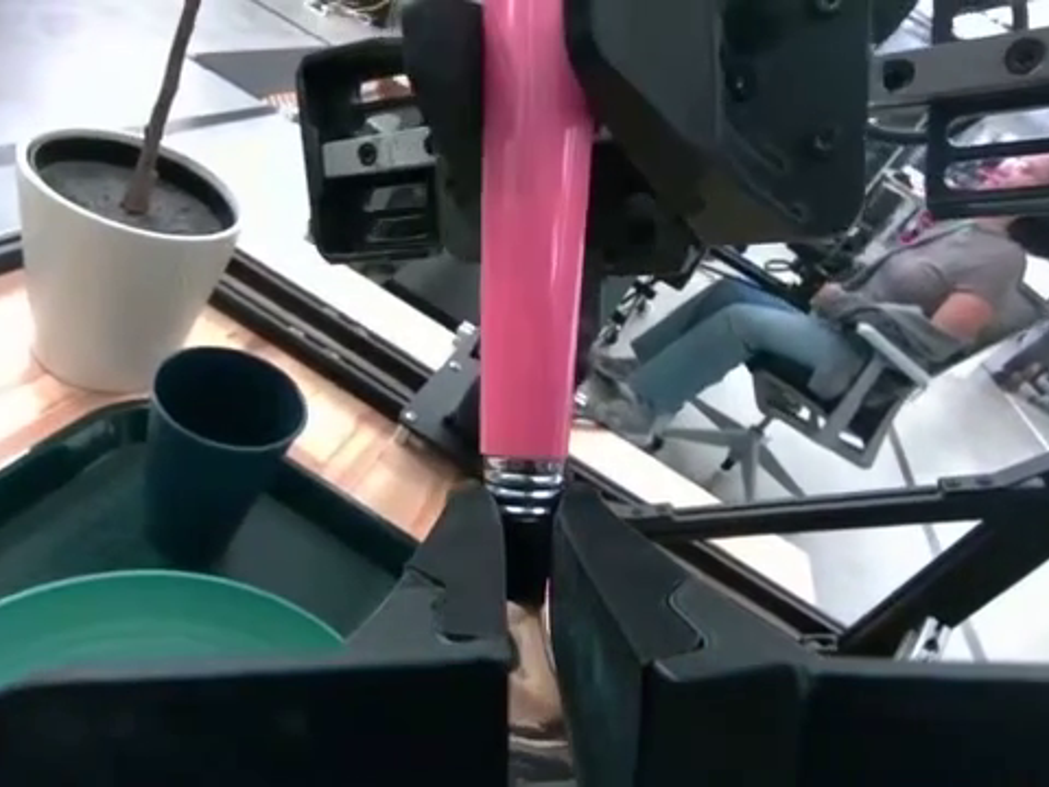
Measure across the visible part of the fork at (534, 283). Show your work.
Real span ≈ 1.5 cm
Endpoints: (479, 283), (580, 284)
Span in the image = √((580 − 479)² + (284 − 283)²) = 101 px
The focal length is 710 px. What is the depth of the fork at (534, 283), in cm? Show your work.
Depth = focal length × real span ÷ span in the image = 710 × 1.5 ÷ 101 = 10.5 cm
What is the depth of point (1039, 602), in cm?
284.8
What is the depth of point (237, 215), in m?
0.467
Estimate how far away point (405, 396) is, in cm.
60.9
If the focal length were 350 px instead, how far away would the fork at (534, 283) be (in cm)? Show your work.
Depth = focal length × real span ÷ span in the image = 350 × 1.5 ÷ 101 = 5.2 cm
